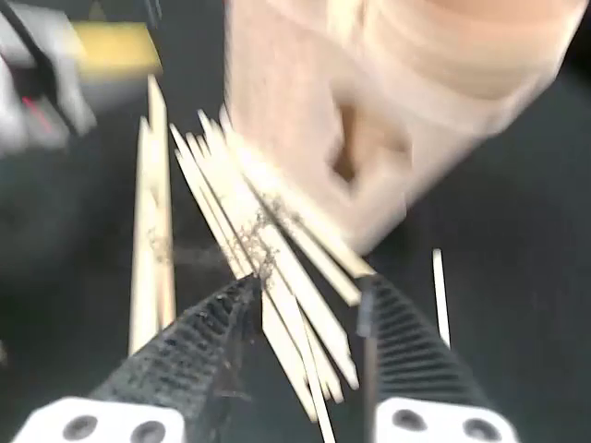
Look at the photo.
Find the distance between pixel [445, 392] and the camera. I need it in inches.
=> 3.2
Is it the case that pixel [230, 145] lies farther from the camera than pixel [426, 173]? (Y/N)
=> Y
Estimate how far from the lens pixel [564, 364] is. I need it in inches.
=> 10.8
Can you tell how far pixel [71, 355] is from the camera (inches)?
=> 9.6
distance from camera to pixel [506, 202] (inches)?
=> 12.3
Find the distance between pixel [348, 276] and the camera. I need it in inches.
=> 11.0
